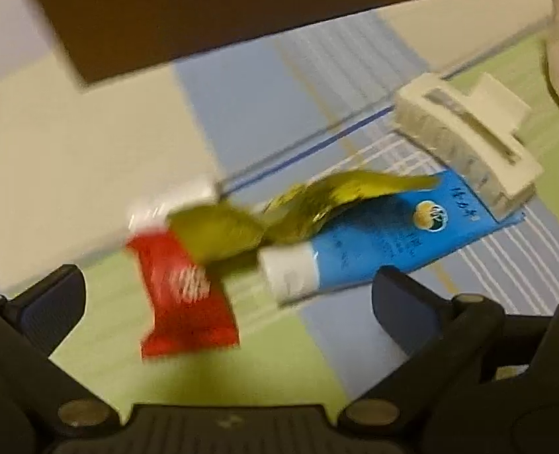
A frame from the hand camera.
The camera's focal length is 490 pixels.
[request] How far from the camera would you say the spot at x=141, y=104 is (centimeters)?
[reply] 29.9 cm
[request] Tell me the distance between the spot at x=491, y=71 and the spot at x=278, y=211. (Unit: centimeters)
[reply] 18.8 cm
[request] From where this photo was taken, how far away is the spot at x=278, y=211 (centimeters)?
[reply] 20.5 cm
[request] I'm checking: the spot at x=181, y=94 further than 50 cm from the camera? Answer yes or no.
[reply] No
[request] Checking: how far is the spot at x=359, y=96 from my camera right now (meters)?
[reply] 0.290 m
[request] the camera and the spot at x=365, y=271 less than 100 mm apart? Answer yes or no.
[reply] No
